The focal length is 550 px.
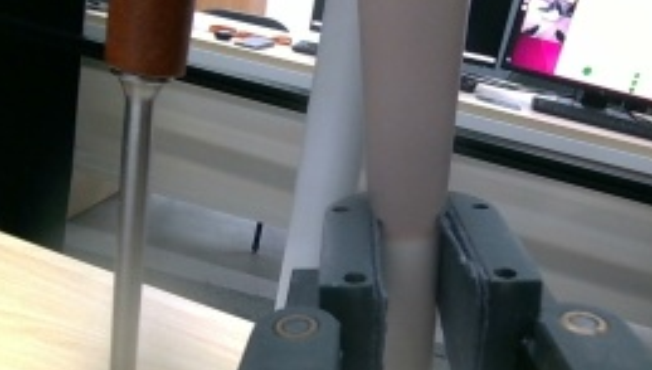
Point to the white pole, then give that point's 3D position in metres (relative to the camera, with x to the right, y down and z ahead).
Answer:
[328,157], at (0.001, -0.008, 0.157)

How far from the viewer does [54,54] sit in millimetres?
1264

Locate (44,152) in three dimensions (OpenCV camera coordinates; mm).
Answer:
(-674, -78, 1351)

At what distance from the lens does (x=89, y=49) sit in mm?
1216

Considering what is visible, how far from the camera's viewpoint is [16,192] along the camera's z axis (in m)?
1.409

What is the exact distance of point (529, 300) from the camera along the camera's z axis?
75mm

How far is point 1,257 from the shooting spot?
22.79 inches

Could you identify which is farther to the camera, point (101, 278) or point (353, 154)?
point (101, 278)

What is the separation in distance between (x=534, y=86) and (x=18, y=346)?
1609 mm

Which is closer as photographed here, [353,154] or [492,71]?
[353,154]

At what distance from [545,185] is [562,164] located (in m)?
0.425

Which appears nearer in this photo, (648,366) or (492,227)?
(648,366)

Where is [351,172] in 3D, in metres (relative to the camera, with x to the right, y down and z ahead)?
(0.007, -0.004, 0.157)

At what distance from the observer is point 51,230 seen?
1418 millimetres

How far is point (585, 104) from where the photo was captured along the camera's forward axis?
1602mm

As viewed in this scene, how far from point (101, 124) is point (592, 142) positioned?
55.14 inches

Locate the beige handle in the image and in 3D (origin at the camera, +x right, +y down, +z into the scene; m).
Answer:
(409, 94), at (0.013, -0.014, 0.086)

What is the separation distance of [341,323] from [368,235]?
0.018 meters

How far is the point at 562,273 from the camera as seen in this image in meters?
1.450
